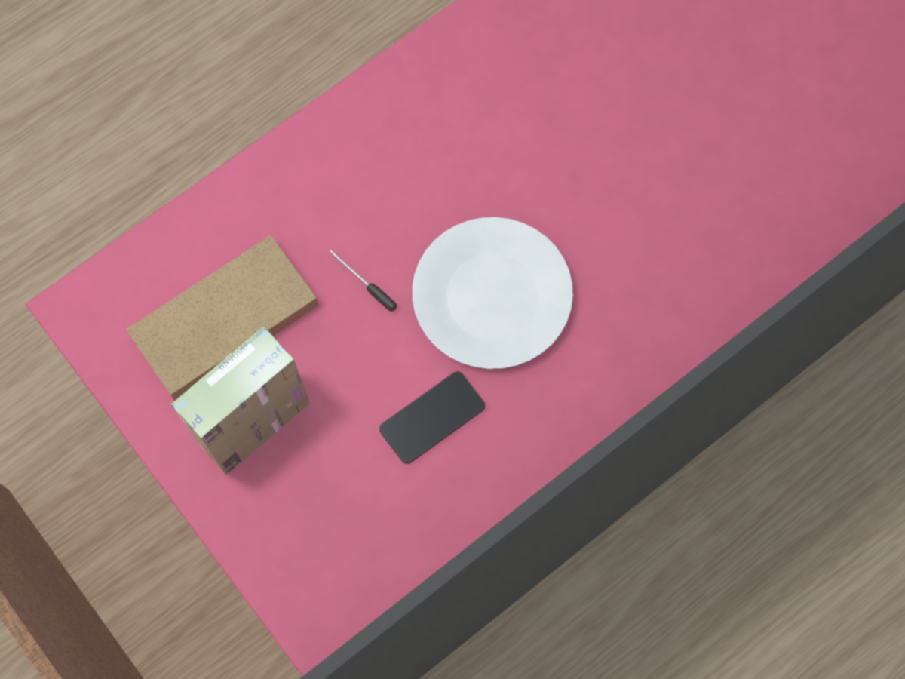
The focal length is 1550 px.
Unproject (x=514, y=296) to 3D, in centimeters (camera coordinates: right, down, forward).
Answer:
(9.4, -6.4, 233.5)

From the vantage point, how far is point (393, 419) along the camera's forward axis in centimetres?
227.4

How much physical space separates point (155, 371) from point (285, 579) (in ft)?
1.18

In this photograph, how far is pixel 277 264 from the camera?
7.610ft

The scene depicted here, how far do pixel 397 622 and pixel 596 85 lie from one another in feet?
3.01

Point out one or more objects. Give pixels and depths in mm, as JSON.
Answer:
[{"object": "phone", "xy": [432, 417], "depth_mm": 2274}, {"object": "plate", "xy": [492, 293], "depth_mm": 2337}]

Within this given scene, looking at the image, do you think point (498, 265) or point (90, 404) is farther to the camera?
point (90, 404)

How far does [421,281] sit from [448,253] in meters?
0.06

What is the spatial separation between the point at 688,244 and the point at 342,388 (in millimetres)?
569

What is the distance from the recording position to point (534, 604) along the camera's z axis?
285.3 cm

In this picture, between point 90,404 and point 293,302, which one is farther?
point 90,404

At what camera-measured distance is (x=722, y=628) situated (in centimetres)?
283.6

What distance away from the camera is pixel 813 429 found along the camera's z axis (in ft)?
9.67

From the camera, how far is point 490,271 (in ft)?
7.70

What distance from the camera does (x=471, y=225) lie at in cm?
235.2

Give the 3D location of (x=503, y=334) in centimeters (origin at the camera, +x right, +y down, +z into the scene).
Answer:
(7.6, -0.7, 231.6)

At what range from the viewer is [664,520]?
9.508 ft

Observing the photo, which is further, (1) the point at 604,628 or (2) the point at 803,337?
(1) the point at 604,628
